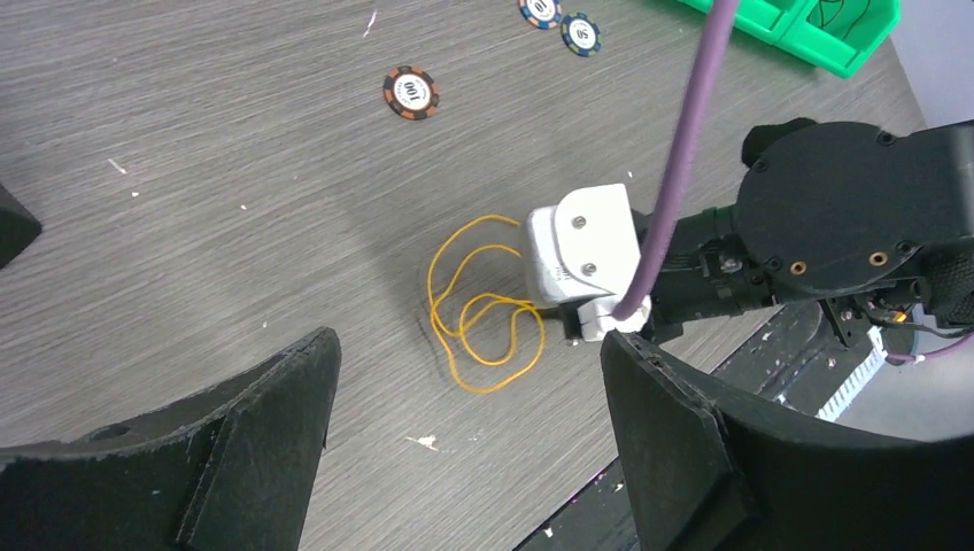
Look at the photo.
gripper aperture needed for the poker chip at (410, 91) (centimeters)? Around 4.0 cm across.
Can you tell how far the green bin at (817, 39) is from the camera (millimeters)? Estimated at 505 mm.
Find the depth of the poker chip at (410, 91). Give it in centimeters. Its depth is about 35.5 cm.
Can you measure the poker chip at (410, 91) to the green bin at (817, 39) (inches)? 17.2 in or so.
